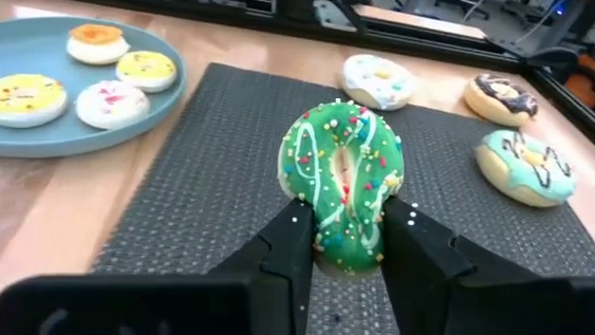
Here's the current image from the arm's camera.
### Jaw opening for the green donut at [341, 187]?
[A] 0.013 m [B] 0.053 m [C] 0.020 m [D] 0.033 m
[D]

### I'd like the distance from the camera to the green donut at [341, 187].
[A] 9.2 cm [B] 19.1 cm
[A]

